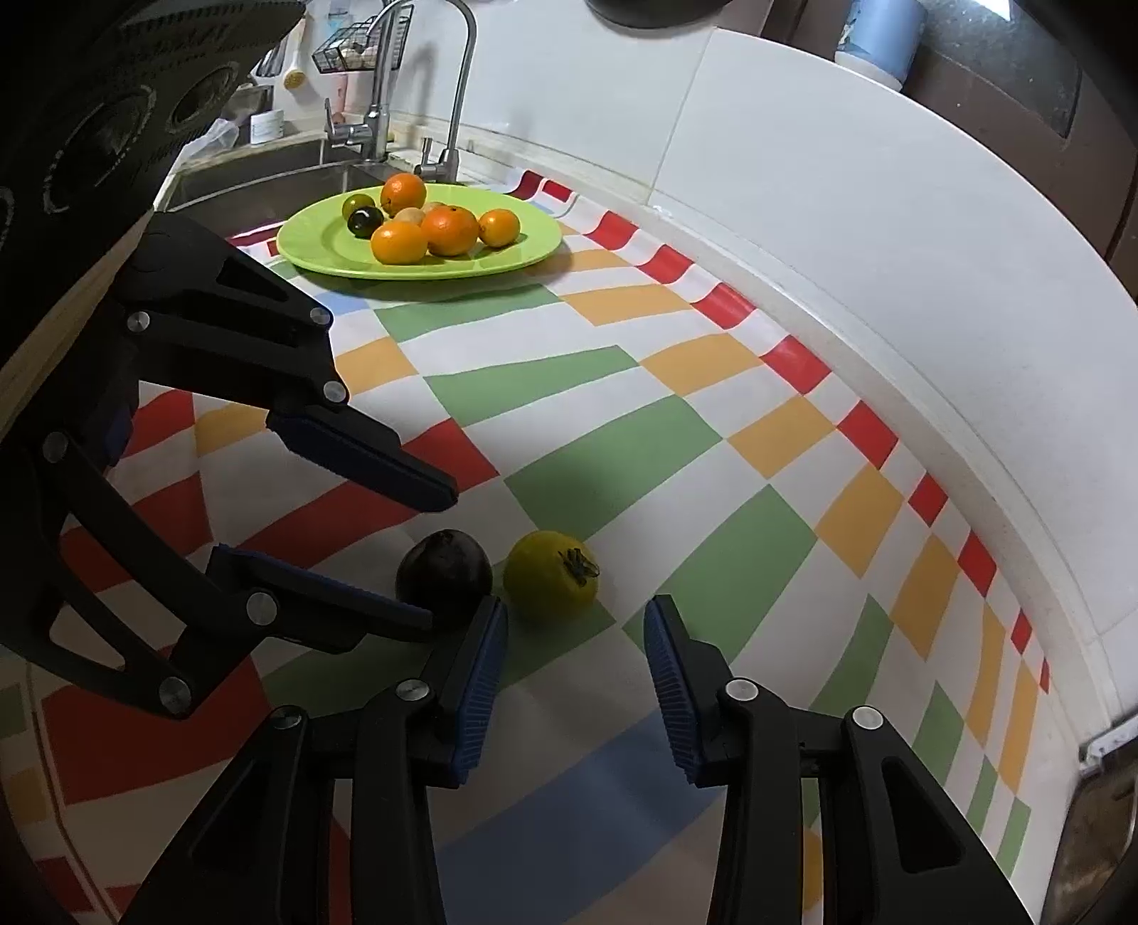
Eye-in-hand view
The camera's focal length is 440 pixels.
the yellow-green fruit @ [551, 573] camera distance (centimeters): 12.2
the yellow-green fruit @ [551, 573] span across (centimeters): 2.9
